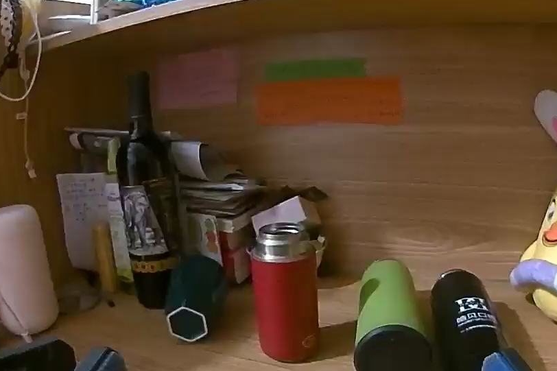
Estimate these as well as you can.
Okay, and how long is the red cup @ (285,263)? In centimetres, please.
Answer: 13
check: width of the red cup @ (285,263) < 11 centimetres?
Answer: Yes
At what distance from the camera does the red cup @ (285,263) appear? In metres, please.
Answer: 0.37
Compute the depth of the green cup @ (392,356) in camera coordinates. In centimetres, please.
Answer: 34
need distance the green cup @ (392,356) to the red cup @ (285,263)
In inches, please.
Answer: 5
